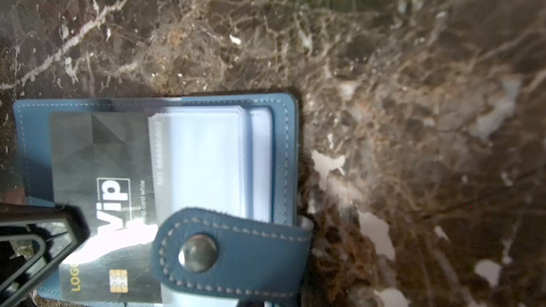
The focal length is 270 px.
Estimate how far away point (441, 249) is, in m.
0.07
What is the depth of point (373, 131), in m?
0.08
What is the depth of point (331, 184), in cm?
8.9
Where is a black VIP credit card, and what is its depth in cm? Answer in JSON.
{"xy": [98, 142], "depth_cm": 11.9}
